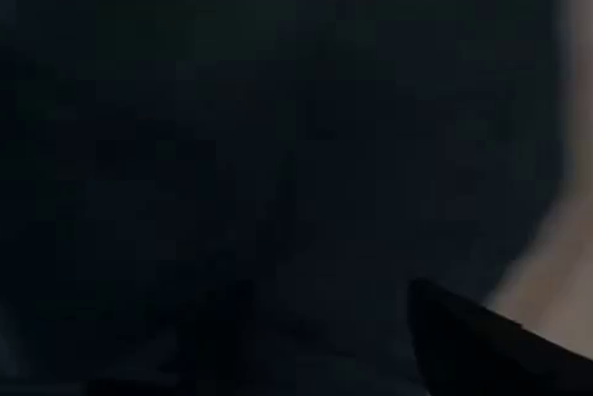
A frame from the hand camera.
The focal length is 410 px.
Do you know how far the fingertips are from the dark garment near (164, 149), in cm? 7.7
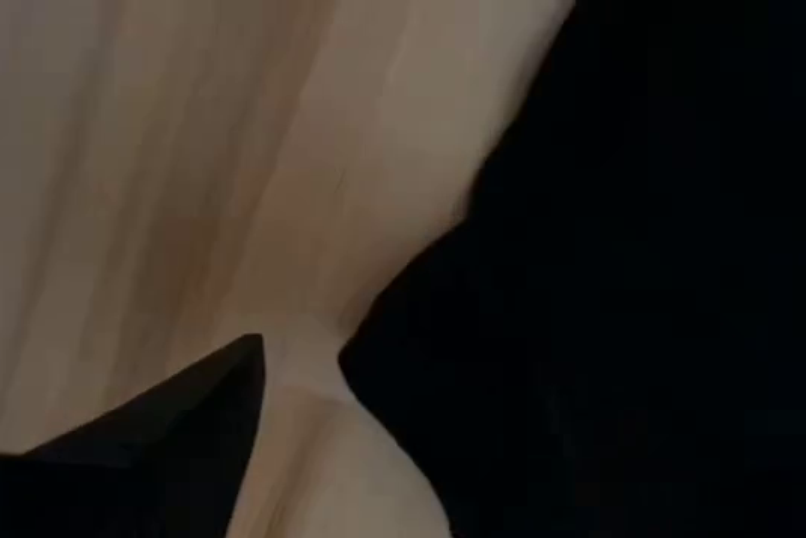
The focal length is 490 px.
Do you know how far the fingertips are from the black garment near (657, 270), in cm? 7.8
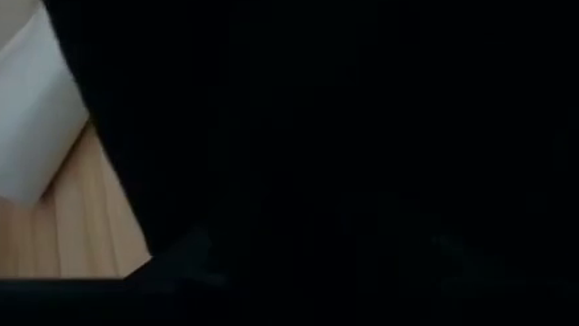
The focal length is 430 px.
Do you know how far the fingertips are from the black garment near (387, 104), in cm? 5.1
